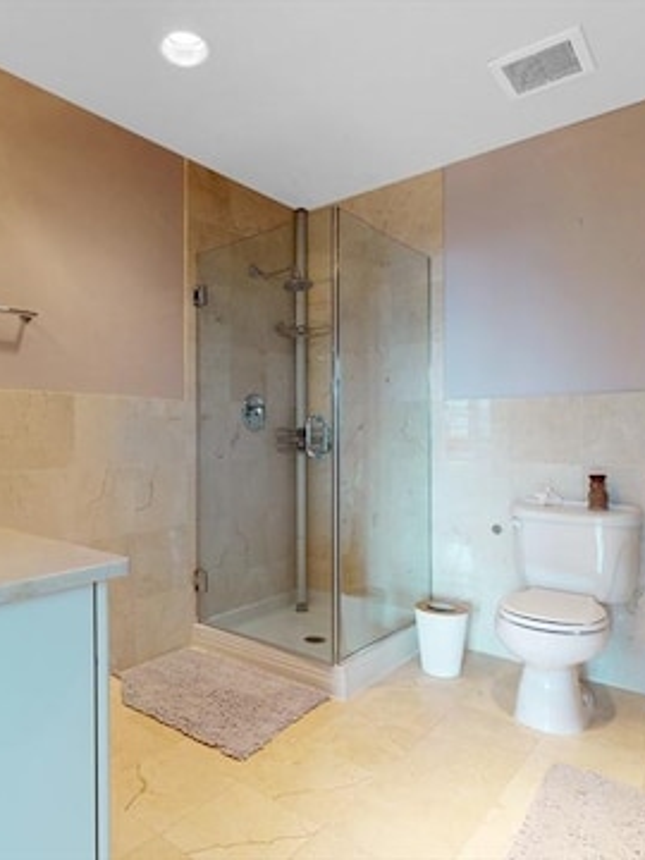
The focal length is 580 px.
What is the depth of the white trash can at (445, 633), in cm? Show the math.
Edges: (442, 599), (442, 678)
Actual span ~ 32.4 cm
Apparent span = 678 - 599 = 79 px
Depth = focal length * actual span / apparent span = 580 * 32.4 / 79 = 237.9 cm
